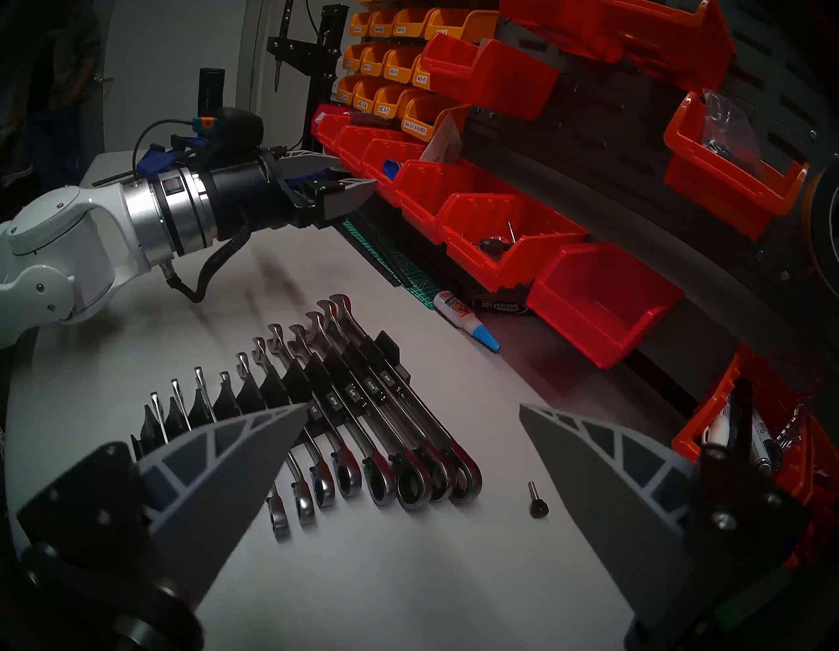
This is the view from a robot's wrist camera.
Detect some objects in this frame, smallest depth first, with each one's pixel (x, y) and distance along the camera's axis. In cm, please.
1. metal wrench: [347, 471]; 21.9 cm
2. metal wrench: [468, 485]; 22.8 cm
3. metal wrench: [441, 470]; 23.0 cm
4. metal wrench: [381, 480]; 23.1 cm
5. metal wrench: [414, 485]; 23.3 cm
6. red plastic bin: [495, 75]; 33.0 cm
7. red plastic bin: [603, 300]; 36.8 cm
8. yellow plastic bin: [472, 26]; 39.5 cm
9. white glue bottle: [455, 311]; 41.2 cm
10. red plastic bin: [540, 231]; 41.9 cm
11. yellow plastic bin: [412, 23]; 46.5 cm
12. green cutting mat: [424, 289]; 46.7 cm
13. red plastic bin: [378, 151]; 47.0 cm
14. yellow plastic bin: [381, 25]; 52.8 cm
15. yellow plastic bin: [423, 115]; 54.2 cm
16. yellow plastic bin: [399, 63]; 54.9 cm
17. yellow plastic bin: [359, 24]; 61.2 cm
18. yellow plastic bin: [345, 91]; 68.5 cm

